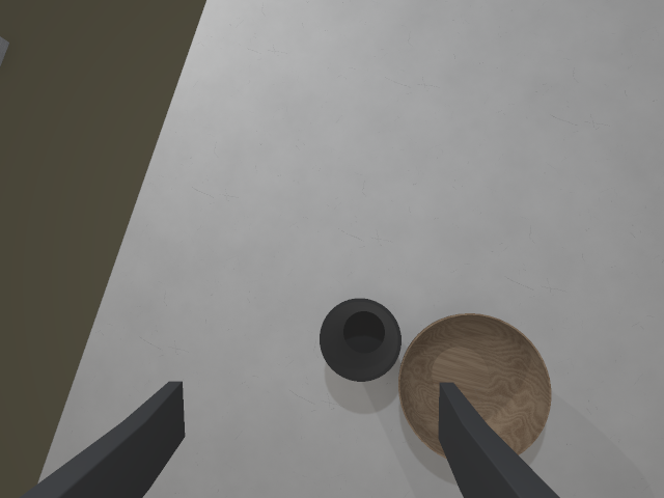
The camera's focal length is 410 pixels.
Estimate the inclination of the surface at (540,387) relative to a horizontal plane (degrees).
77
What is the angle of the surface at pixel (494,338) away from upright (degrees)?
37
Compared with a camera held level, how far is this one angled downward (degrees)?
80
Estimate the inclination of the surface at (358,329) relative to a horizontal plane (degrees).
0
